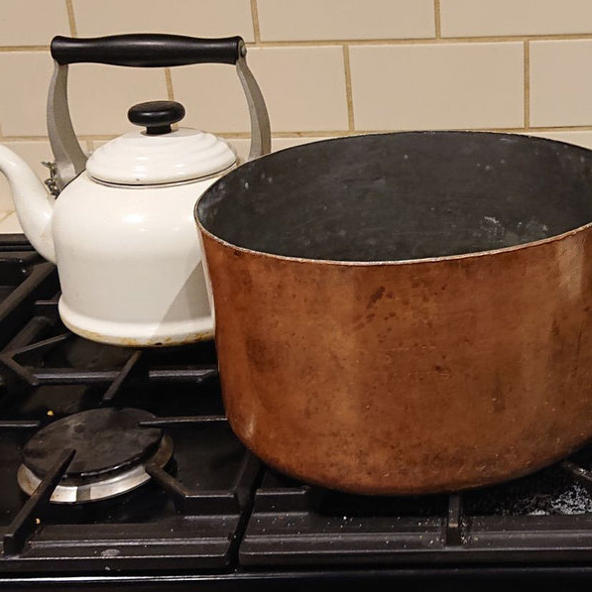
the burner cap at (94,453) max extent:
10.6 cm
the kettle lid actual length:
11.1 cm
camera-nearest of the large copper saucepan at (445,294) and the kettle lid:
the large copper saucepan
